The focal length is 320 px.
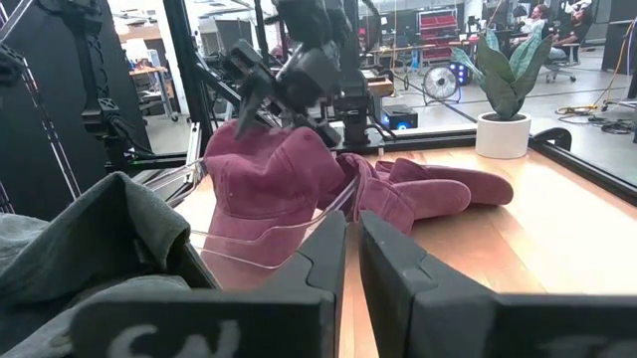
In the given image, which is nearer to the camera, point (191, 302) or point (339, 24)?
point (191, 302)

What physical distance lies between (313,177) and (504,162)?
1.574 ft

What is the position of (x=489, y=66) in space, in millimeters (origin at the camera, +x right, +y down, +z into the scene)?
(303, -202, 568)

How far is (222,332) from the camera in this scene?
0.035 m

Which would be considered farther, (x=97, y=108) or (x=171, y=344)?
(x=97, y=108)

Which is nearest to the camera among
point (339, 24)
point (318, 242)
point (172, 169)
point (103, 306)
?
point (103, 306)

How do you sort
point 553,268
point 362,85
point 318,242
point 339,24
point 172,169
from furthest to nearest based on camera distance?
point 172,169 → point 362,85 → point 339,24 → point 553,268 → point 318,242

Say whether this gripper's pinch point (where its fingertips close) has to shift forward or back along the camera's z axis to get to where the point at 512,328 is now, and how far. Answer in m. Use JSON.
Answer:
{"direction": "back", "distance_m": 0.075}

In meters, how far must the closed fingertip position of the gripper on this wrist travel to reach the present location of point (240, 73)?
0.335

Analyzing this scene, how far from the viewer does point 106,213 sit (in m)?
0.275

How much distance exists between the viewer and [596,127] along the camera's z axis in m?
3.034

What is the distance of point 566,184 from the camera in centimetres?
52.1

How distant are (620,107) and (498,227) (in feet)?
13.847

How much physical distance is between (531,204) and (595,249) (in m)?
0.115

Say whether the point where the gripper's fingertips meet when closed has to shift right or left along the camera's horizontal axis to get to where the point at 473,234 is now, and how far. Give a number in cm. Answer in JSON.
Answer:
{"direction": "right", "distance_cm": 19.4}

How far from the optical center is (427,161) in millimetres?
692

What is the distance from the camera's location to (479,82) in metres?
0.603

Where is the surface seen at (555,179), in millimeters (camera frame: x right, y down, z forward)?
(402, -1, 541)

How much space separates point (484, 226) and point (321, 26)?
34.4 cm

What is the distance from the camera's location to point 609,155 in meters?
2.437

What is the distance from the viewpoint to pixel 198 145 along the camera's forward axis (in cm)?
77.1

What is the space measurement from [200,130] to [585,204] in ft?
2.495

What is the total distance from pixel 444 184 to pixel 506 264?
0.114 m

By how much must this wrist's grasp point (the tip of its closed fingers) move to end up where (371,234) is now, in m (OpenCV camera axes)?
(0.004, -0.004, -0.022)

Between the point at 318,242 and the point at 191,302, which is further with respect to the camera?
the point at 318,242

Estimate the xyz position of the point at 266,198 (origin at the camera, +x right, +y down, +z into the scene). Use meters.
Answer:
(-0.054, 0.019, 0.335)

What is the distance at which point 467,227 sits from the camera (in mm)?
441
